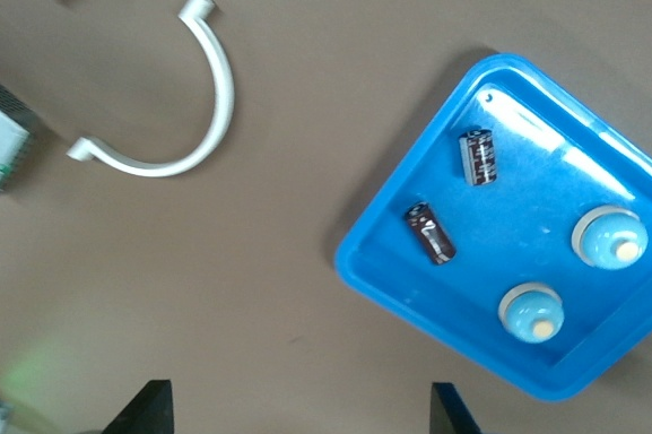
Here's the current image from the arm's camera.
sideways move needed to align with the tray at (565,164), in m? 0.242 meters right.
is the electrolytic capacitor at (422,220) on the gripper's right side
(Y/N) Y
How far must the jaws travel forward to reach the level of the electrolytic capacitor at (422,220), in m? The electrolytic capacitor at (422,220) is 0.271 meters ahead.
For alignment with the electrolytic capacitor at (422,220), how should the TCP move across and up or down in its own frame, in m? Shift 0.101 meters right and 0.057 meters up.
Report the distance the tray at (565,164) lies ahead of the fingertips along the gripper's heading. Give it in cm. Approximately 27.5 centimeters.
